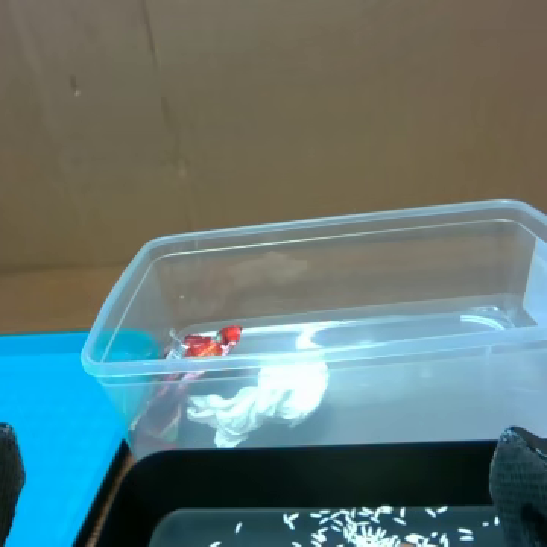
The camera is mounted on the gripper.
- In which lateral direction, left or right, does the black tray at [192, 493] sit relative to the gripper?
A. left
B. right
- A
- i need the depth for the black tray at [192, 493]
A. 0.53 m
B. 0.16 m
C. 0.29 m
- C
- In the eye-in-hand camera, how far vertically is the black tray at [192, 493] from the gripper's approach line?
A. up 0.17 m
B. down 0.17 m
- B
